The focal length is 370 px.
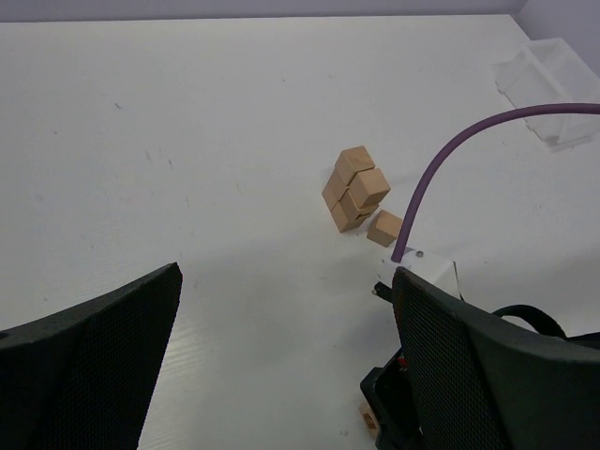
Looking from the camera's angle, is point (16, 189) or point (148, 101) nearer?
point (16, 189)

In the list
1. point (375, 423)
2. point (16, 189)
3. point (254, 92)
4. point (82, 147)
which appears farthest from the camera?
point (254, 92)

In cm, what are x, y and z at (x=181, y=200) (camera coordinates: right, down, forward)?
(-13.9, -3.2, 43.4)

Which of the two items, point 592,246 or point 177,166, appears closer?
point 177,166

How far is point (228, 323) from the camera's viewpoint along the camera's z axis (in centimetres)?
38.4

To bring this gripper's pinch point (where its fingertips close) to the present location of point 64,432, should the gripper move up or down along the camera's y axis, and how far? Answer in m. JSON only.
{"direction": "down", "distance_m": 0.026}

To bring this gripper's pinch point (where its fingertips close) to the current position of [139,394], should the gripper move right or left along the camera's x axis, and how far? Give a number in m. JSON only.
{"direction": "left", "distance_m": 0.043}

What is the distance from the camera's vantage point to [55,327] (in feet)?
0.268

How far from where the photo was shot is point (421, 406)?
112 millimetres

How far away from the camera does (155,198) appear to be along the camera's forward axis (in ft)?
1.398

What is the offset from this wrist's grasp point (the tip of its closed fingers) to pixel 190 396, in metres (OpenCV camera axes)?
(-0.097, 0.143, 0.197)

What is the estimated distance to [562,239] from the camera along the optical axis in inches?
21.65

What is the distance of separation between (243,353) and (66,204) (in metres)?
0.252

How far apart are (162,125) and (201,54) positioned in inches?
5.76

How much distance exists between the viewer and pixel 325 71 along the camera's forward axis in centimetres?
59.0

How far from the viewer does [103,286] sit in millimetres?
371

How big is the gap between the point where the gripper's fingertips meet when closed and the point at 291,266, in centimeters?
28.1

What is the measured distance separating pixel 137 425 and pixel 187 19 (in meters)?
0.614

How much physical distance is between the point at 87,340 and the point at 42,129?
1.485 feet

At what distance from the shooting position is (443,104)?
0.623 metres

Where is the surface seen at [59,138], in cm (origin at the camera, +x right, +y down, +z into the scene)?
(-28.4, -10.6, 43.1)

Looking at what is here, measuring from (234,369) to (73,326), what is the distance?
30.8cm

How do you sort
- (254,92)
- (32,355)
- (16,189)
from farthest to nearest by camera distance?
(254,92)
(16,189)
(32,355)

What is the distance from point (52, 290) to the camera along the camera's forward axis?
0.358 meters

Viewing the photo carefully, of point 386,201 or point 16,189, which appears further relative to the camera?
point 386,201

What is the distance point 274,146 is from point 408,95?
26.9cm

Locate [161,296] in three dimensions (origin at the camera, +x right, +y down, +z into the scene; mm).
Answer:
(-48, 24, 129)
